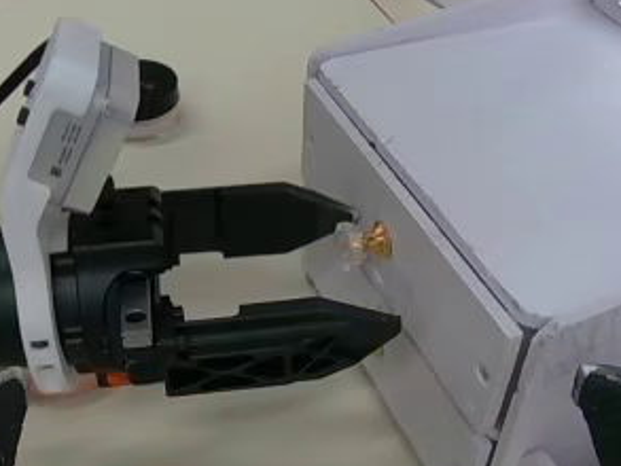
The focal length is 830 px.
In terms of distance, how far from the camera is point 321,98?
330mm

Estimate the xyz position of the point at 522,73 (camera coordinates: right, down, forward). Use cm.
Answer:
(8.0, -6.0, 33.3)

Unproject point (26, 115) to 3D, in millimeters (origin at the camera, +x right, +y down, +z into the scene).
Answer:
(-76, -32, 222)

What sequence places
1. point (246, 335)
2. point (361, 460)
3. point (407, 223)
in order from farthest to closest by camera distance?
point (361, 460)
point (407, 223)
point (246, 335)

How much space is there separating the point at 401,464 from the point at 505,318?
0.113 meters

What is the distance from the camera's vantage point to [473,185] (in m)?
0.280

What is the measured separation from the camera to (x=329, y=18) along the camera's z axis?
0.631 meters

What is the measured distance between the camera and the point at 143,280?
241mm

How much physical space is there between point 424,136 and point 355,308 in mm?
75

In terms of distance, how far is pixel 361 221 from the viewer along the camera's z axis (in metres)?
0.320

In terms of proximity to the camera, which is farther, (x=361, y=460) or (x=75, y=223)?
(x=361, y=460)

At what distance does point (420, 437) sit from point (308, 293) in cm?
10.5

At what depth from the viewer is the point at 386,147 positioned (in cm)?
29.5

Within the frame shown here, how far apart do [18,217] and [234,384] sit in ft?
0.271

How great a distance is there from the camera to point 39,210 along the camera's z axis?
0.226 metres

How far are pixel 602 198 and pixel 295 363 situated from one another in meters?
0.110

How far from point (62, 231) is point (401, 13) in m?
0.451

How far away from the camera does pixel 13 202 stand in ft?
0.742

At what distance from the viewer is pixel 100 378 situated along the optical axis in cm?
26.1

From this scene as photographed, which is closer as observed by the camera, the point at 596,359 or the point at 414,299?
the point at 596,359

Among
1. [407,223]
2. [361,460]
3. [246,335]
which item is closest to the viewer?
[246,335]

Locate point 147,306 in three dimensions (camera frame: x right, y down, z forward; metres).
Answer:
(-0.047, 0.021, 0.238)

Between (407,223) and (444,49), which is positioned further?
(444,49)
